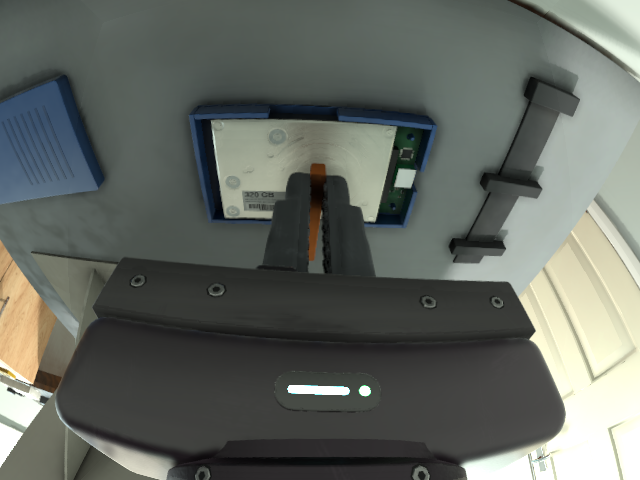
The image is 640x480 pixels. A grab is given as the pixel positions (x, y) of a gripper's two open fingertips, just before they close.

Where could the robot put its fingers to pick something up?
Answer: [[540, 119], [559, 69]]

